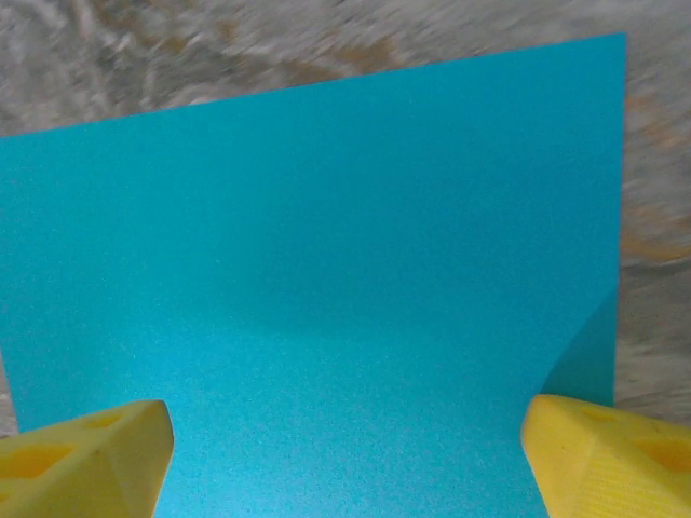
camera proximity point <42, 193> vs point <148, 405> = Point <148, 405>
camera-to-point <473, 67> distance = 8.4 cm
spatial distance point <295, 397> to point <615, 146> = 9.4 cm
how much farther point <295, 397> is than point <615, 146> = 3.5 cm
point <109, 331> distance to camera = 13.4 cm
